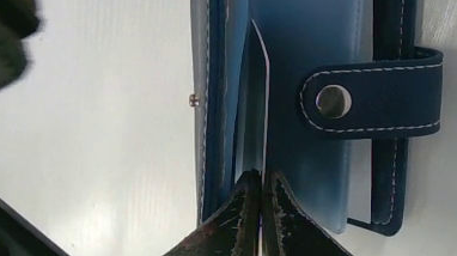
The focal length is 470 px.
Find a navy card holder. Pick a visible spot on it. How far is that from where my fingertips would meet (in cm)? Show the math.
Where the fingertips would meet: pixel (263, 181), depth ≈ 14.9 cm
Navy card holder: pixel (311, 71), depth ≈ 12.4 cm
Forward = object depth - fingertip depth = 12.4 - 14.9 = -2.5 cm
Right of the fingertips ≈ 1.3 cm
Down from the fingertips ≈ -3.2 cm
Straight-line distance = √(forward² + right² + down²) = √((-2.5)² + 1.3² + (-3.2)²) = 4.3 cm
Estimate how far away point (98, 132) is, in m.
0.237
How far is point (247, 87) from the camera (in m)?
0.138
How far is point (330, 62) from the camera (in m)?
0.132
